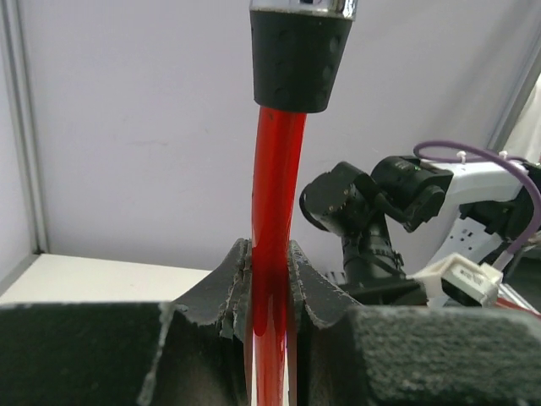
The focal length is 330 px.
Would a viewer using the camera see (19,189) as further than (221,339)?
Yes

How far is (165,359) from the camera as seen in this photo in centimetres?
4.0

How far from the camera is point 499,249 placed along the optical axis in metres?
0.50

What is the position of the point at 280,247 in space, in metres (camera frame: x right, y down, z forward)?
(0.003, 0.013, 0.108)

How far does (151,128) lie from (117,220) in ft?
0.80

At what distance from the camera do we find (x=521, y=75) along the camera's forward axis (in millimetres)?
709

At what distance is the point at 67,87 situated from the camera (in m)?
0.66

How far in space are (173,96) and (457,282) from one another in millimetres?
604

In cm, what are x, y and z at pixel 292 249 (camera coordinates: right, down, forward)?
(0.8, 1.6, 12.5)

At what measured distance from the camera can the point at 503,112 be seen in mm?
743

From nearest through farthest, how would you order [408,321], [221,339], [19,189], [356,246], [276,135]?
[408,321] → [221,339] → [276,135] → [356,246] → [19,189]

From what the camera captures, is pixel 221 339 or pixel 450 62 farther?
pixel 450 62

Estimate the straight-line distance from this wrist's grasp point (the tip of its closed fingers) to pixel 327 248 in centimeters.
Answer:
74.5

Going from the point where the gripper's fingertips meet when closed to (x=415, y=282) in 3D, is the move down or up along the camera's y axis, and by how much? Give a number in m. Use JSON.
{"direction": "down", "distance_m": 0.050}

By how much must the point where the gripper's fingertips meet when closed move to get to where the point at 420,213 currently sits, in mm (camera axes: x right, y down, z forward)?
(165, -10, 214)

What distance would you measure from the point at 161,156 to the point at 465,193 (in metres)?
0.59

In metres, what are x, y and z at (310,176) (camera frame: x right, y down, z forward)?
(0.093, -0.070, 0.775)

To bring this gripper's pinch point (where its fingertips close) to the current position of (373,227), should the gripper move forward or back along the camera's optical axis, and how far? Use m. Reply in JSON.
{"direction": "forward", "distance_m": 0.222}

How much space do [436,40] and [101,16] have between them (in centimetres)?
65.3

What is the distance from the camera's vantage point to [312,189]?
1.174ft

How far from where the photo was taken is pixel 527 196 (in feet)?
1.54

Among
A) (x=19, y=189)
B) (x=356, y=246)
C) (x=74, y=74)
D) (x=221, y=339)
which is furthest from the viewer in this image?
(x=19, y=189)

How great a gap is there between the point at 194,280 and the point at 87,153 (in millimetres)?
367

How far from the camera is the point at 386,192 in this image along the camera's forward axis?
0.38 meters

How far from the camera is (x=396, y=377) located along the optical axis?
1.18 inches

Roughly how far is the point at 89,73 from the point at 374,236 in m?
0.62

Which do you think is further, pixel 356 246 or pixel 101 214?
pixel 101 214
